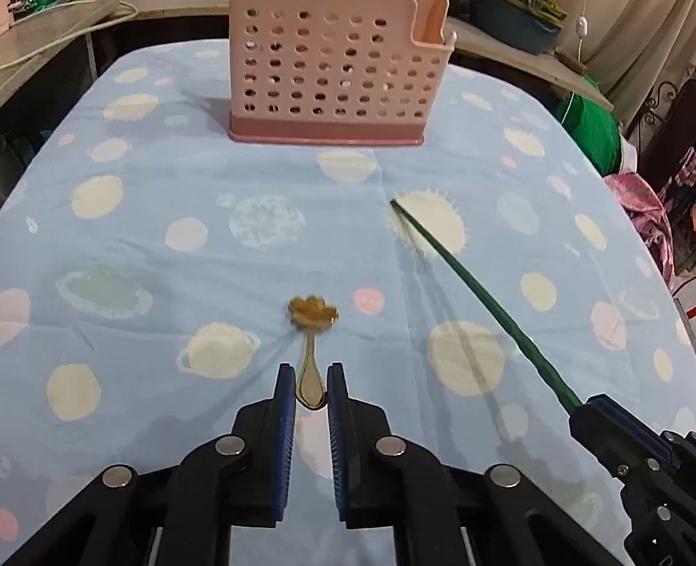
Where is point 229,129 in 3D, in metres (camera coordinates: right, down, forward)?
(-0.104, -0.139, 0.302)

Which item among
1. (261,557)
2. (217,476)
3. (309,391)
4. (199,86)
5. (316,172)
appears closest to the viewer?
(217,476)

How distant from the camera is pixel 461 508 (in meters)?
0.065

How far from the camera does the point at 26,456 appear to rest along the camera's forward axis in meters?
0.128

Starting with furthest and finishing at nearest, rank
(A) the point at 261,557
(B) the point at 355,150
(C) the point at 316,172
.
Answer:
(B) the point at 355,150 > (C) the point at 316,172 > (A) the point at 261,557

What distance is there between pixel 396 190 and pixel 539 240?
0.447ft

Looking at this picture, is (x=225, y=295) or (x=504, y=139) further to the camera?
(x=504, y=139)

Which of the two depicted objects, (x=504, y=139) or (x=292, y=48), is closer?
(x=292, y=48)

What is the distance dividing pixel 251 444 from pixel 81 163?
30.6 cm

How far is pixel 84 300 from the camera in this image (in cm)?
18.8

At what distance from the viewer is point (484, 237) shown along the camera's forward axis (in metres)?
0.284

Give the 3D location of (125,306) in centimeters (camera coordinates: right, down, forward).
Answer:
(-13.3, 1.5, 19.4)

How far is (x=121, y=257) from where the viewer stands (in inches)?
8.32

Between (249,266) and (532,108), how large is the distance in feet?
1.734

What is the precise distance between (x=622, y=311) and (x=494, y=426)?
0.193 meters

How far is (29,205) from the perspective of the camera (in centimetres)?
21.6

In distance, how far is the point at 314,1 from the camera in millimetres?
206

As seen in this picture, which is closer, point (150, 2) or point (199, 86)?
point (199, 86)

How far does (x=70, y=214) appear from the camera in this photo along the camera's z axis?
8.67 inches

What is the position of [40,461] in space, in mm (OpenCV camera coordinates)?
(-161, 98, 130)

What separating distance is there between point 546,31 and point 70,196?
908mm

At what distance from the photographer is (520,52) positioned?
2.105ft

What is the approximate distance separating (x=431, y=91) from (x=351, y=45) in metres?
0.092
